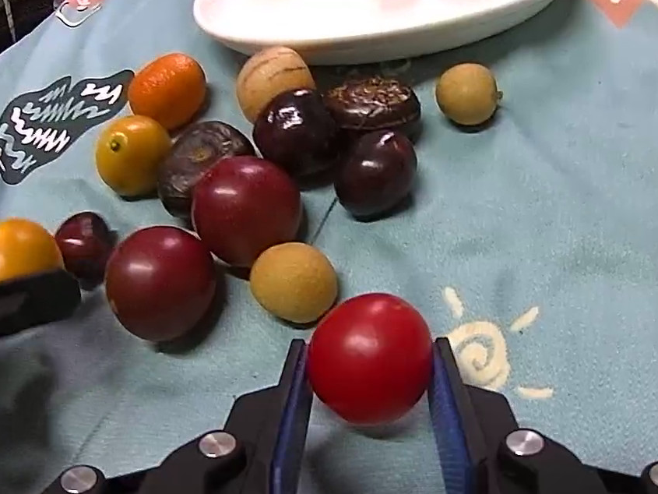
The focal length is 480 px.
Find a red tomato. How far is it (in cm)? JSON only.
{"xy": [370, 357], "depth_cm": 10.1}
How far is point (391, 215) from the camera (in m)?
0.177
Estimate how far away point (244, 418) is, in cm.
8.7
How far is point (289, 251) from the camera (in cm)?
15.1
